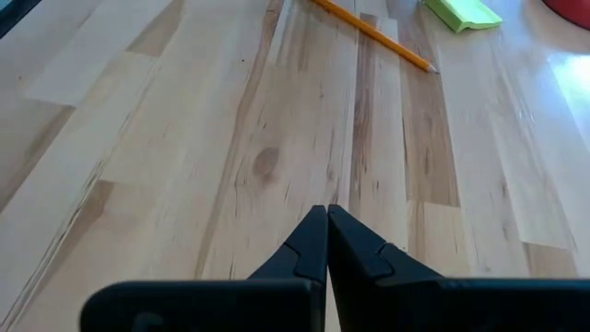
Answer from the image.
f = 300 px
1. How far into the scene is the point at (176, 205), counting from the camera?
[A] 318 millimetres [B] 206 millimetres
[B]
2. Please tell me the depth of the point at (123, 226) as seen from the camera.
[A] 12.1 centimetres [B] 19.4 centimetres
[B]
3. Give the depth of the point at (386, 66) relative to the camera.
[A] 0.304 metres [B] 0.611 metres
[A]
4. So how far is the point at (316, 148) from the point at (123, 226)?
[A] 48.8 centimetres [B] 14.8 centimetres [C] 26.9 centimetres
[B]
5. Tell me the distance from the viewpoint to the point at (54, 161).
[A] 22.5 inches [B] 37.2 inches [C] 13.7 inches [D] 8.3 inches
[D]
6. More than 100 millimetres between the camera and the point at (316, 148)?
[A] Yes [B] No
[A]
